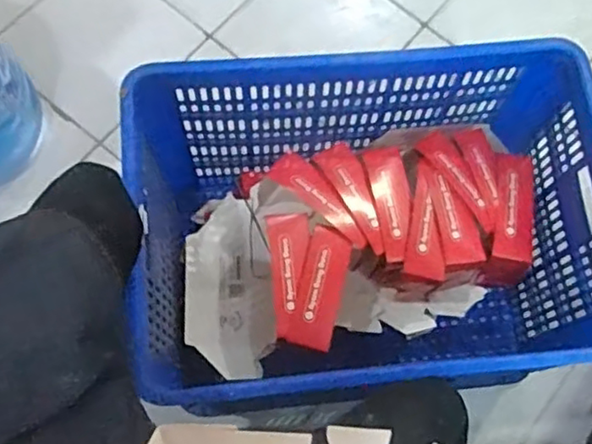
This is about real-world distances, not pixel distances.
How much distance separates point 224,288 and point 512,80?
1.705 feet

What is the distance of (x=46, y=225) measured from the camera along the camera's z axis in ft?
1.98

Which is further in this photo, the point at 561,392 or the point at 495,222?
the point at 561,392

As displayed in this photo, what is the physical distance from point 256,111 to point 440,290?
386mm

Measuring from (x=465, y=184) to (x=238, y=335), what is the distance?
1.315ft

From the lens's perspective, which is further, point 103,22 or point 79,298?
point 103,22

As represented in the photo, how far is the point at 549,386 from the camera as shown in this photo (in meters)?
1.09

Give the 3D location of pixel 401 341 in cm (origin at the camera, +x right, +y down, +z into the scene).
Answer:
(15.9, 18.0, 97.2)

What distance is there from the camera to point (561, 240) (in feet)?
3.05

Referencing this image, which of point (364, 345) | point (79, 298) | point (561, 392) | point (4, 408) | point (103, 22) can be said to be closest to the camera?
point (4, 408)

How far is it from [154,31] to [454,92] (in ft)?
2.08

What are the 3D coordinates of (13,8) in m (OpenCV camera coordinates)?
(-0.541, -0.408, 1.275)

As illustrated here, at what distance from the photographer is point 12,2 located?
4.186 ft

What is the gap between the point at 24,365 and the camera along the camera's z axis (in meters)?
0.51

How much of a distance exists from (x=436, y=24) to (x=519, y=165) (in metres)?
0.47

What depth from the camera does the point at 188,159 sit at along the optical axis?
106.2 cm

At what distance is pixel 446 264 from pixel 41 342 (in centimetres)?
56.5

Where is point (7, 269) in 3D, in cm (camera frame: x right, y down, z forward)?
(-25.0, 4.1, 56.7)

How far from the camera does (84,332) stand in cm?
54.3

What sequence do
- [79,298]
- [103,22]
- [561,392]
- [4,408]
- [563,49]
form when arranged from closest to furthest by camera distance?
[4,408], [79,298], [563,49], [561,392], [103,22]

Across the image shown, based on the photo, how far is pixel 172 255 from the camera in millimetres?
974

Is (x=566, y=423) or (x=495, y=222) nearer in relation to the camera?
(x=495, y=222)

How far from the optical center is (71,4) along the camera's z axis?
1274 mm
